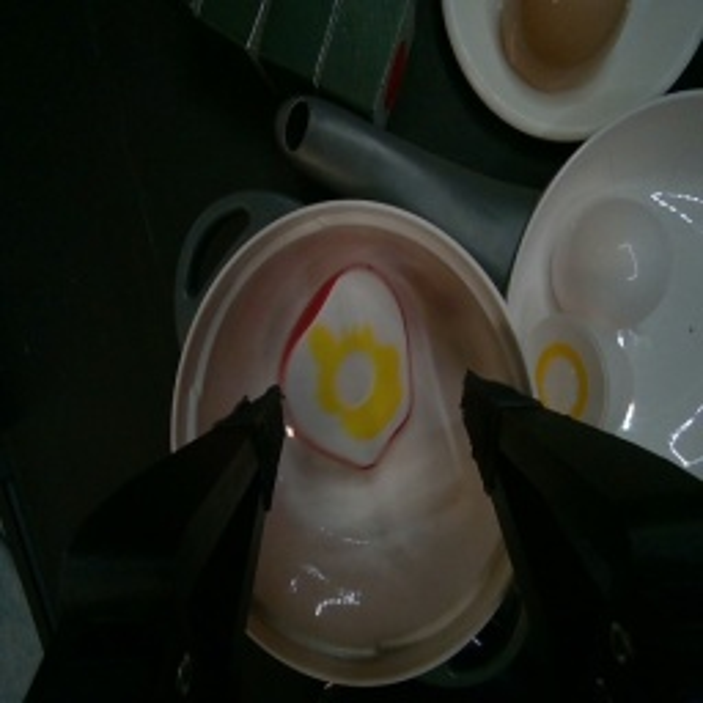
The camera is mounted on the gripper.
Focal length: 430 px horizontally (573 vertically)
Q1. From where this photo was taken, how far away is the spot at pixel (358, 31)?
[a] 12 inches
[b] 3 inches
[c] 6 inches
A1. [c]

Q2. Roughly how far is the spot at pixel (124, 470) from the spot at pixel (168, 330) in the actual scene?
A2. 2 inches

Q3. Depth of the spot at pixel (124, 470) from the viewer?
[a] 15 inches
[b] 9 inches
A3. [b]

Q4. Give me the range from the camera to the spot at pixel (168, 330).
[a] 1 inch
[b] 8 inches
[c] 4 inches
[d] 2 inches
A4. [b]

